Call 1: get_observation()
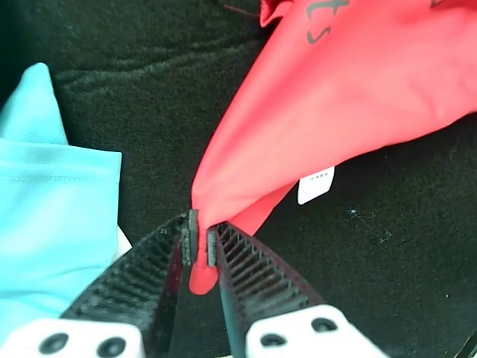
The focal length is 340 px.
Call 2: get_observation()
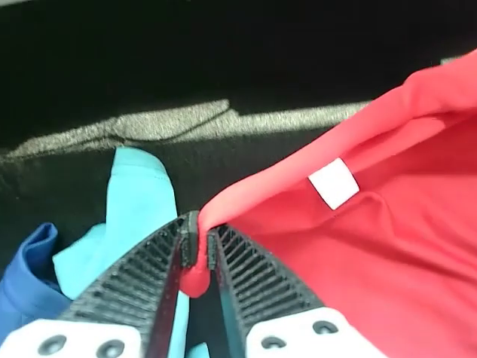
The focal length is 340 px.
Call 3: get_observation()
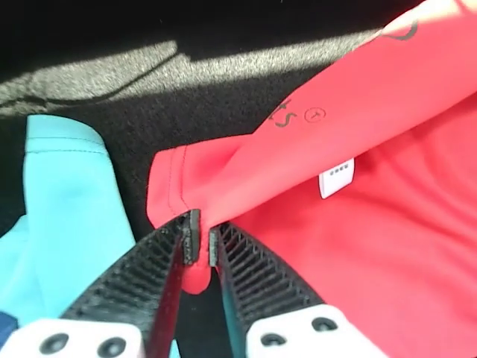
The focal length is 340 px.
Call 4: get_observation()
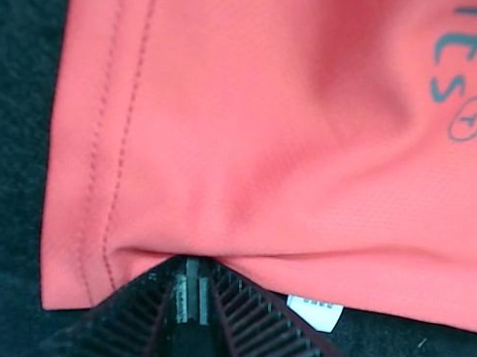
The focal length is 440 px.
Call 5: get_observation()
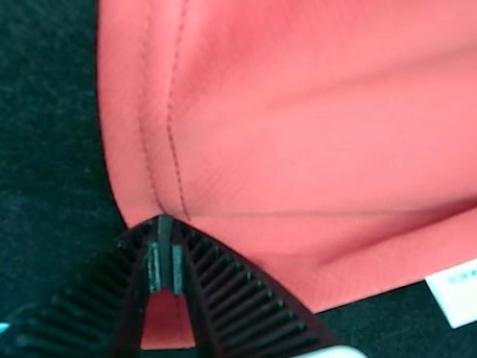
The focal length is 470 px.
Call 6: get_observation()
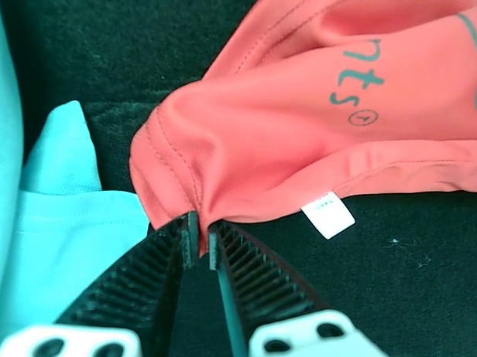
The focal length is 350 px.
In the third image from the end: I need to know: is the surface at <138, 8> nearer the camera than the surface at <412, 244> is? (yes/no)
Yes.

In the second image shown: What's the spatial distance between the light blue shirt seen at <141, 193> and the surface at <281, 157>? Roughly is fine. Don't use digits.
Four inches.

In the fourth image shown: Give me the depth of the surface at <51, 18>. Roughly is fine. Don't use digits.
Five inches.

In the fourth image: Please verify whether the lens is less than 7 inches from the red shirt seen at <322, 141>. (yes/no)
Yes.

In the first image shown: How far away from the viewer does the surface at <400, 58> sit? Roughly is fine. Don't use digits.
Six inches.

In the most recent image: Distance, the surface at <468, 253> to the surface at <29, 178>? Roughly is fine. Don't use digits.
Ten inches.

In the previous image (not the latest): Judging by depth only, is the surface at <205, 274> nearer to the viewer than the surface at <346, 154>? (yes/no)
Yes.

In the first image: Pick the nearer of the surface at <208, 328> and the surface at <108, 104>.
The surface at <108, 104>.

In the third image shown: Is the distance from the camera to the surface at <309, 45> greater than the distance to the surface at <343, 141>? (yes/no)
Yes.

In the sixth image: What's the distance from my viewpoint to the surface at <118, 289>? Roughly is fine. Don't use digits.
Four inches.

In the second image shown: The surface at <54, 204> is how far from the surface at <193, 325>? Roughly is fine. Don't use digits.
Five inches.

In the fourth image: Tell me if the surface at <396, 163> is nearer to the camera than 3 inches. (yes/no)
No.

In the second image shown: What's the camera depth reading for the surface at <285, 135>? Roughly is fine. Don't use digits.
Ten inches.

